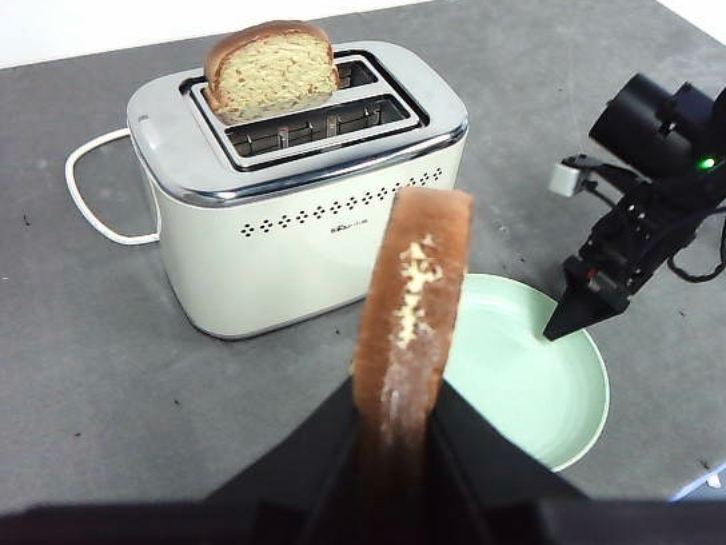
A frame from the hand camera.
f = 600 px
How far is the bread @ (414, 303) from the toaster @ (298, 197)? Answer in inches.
12.7 inches.
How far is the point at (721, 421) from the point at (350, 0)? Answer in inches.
30.1 inches.
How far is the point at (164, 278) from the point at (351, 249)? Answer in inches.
7.9 inches.
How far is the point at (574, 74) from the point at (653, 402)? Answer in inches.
21.1 inches.
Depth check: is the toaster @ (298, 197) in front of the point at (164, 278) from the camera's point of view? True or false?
True.
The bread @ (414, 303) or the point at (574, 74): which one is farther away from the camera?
The point at (574, 74).
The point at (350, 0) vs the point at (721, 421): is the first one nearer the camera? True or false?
False.
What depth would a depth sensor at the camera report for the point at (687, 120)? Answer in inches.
16.1 inches.
